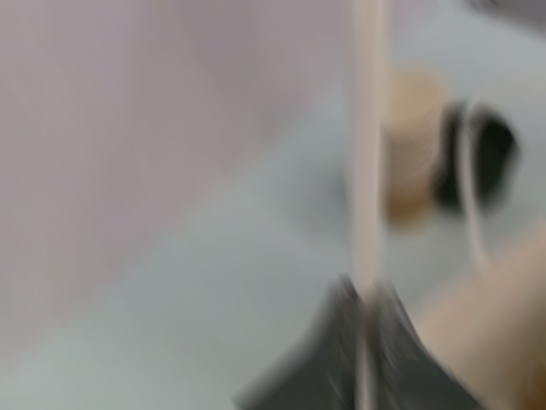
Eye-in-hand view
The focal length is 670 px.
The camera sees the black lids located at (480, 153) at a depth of 69.8 centimeters.
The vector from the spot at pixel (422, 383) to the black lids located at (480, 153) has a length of 64.6 centimeters.
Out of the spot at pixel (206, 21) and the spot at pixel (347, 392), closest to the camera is the spot at pixel (347, 392).
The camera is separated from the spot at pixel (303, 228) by 74.5 centimeters.
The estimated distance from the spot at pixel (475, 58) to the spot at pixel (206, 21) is 40.0 centimeters.
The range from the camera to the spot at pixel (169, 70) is 66.4 centimeters.
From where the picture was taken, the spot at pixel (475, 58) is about 88.2 centimeters away.
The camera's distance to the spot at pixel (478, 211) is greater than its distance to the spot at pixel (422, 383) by 62.7 centimeters.
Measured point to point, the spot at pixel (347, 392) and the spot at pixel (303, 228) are 65.6 centimeters apart.
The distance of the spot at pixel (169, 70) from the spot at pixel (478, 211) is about 35.7 centimeters.
